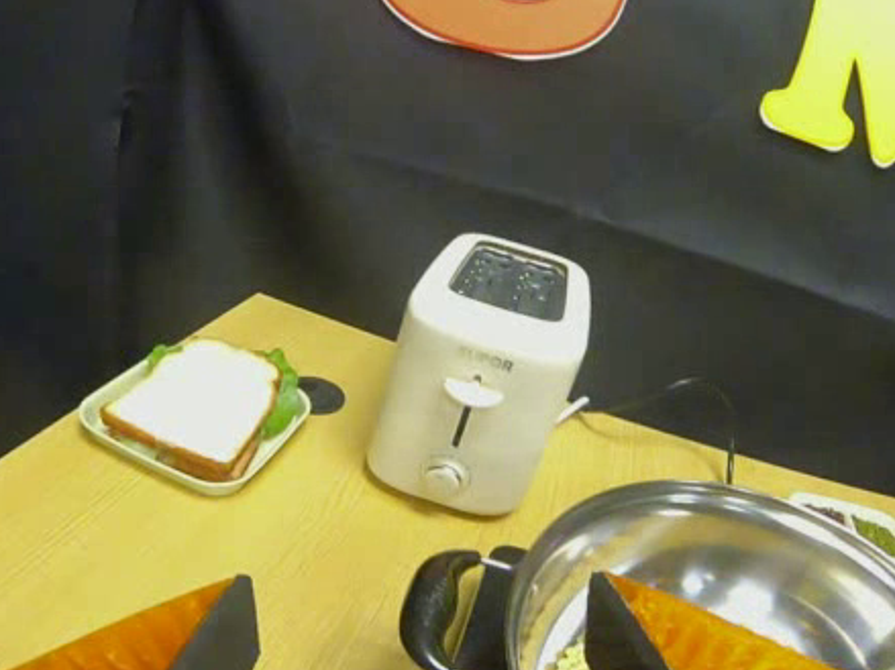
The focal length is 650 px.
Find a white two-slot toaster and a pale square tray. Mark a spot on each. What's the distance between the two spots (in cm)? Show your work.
White two-slot toaster: pixel (482, 373), depth ≈ 39.1 cm
Pale square tray: pixel (206, 479), depth ≈ 39.0 cm
Gap across the image ≈ 19.4 cm
Depth gap = 39.1 − 39.0 = 0.1 cm
Total distance = √(gap across the image² + depth gap²) = √(19.4² + 0.1²) = 19.4 cm
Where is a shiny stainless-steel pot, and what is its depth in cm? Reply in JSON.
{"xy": [773, 567], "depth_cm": 30.7}
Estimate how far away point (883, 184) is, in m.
0.601
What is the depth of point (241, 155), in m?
0.707
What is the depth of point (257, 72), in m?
0.656
